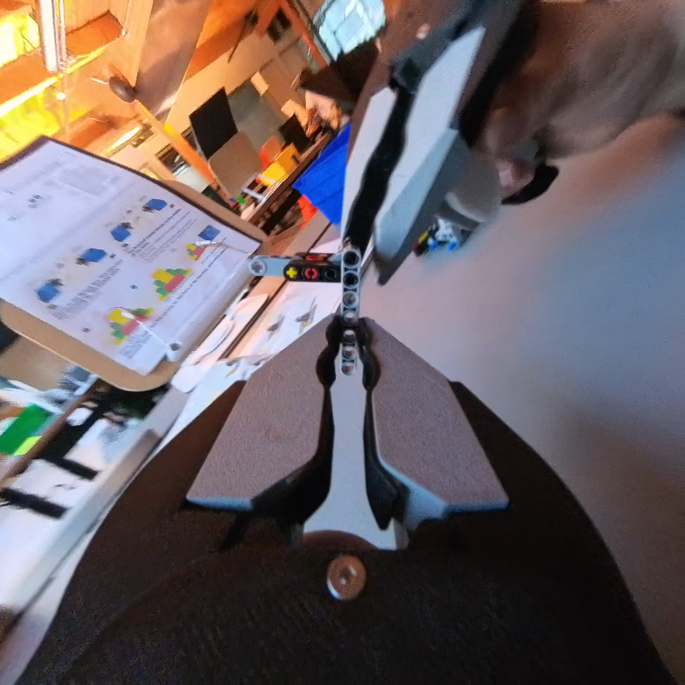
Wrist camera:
Query: Compute the depth of pixel x=99, y=600 in camera coordinates. Tell me briefly.
Result: Somewhere near 5.1 cm.
Query: Based on this photo, what's the distance between pixel x=481, y=151 and pixel x=163, y=32? Tell me briefly.
Result: Estimated: 674.3 cm.
Query: What's the depth to pixel x=233, y=153? Answer in a sentence.
Result: The camera is 190.7 cm from pixel x=233, y=153.
Query: Guess how far pixel x=163, y=32 is from the lens. Tell me briefly.
Result: Around 472.0 cm.
Query: which is nearer, pixel x=446, y=276 or pixel x=561, y=314
Answer in a sentence.
Result: Pixel x=561, y=314 is nearer the lens.
Query: Report the depth value at pixel x=199, y=462. Tell me briefly.
Result: Maybe 7.2 cm.
Query: Pixel x=99, y=600 is how far from pixel x=233, y=153? Answer in a sentence.
Result: I get 224.6 cm.
